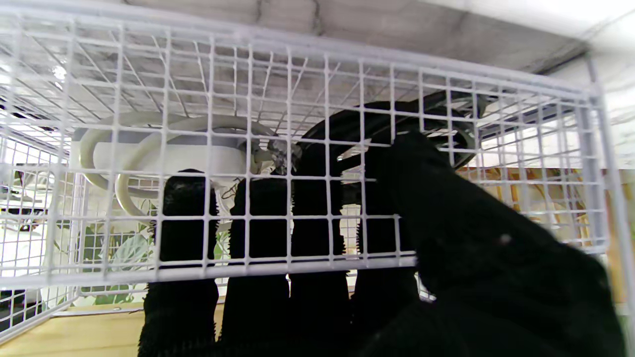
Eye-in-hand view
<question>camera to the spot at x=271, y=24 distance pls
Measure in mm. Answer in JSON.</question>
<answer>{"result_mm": 123}</answer>
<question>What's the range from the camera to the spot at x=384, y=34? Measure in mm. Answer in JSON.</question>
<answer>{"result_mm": 130}</answer>
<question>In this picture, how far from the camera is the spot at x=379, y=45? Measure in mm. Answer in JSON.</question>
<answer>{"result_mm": 139}</answer>
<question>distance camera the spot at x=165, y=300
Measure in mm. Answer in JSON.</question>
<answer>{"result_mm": 92}</answer>
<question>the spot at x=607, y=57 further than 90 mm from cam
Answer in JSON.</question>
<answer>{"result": true}</answer>
